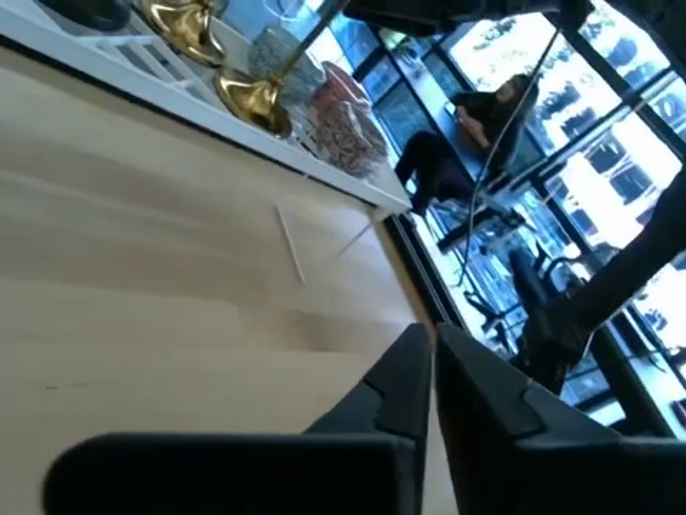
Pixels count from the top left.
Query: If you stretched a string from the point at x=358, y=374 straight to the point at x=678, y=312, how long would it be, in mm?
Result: approximately 3260 mm
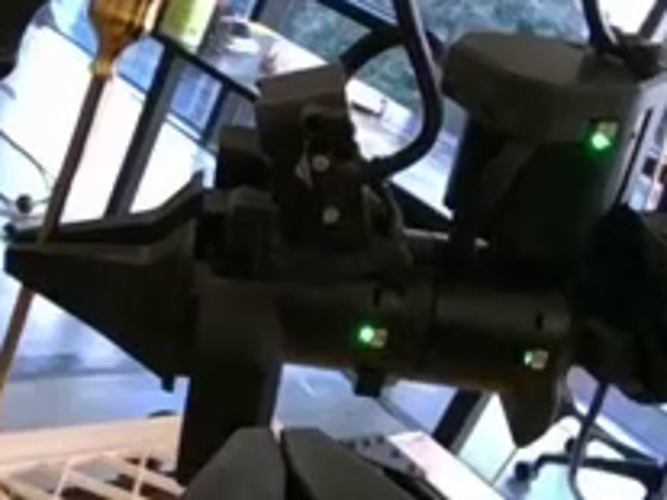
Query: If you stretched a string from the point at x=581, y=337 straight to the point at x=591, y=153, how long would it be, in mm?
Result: approximately 81 mm
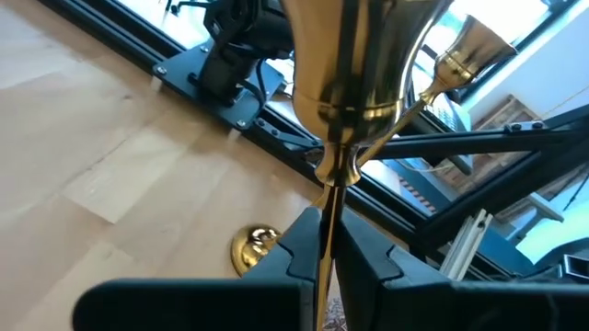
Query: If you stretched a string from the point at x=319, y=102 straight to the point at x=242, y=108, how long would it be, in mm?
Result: approximately 321 mm
